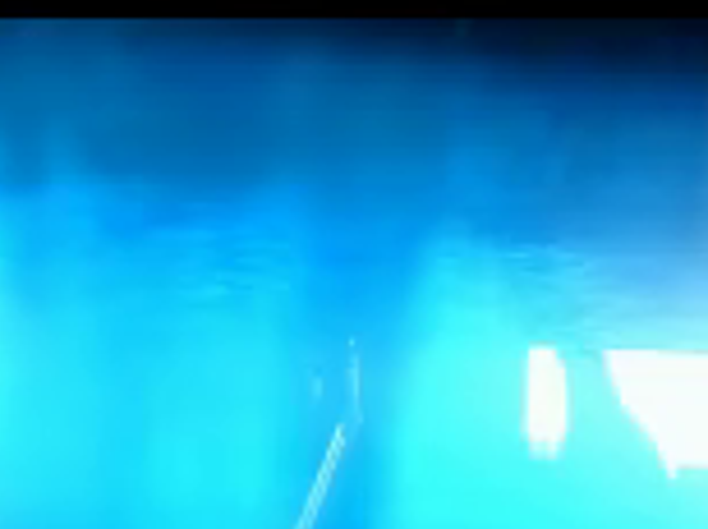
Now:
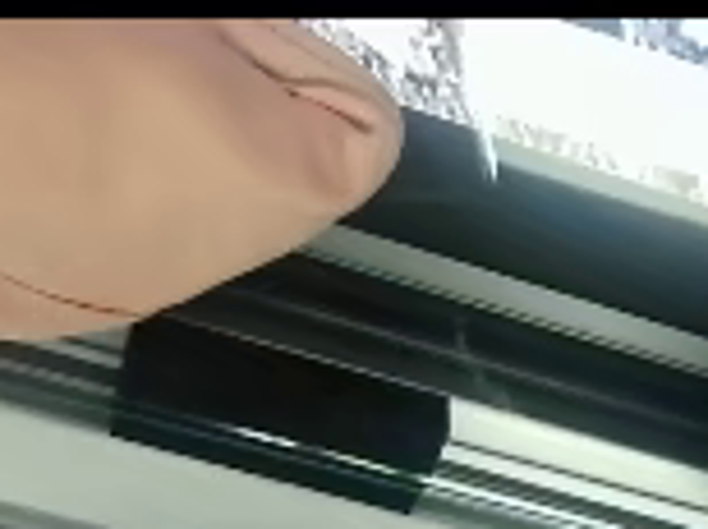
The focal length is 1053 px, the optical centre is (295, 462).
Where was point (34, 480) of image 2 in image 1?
out of view
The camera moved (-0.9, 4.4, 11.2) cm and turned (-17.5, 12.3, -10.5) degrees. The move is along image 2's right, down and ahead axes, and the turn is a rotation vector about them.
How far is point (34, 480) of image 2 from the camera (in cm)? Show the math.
Match in image 1: out of view, so can't triangulate
Estimated depth ~ 35.7 cm
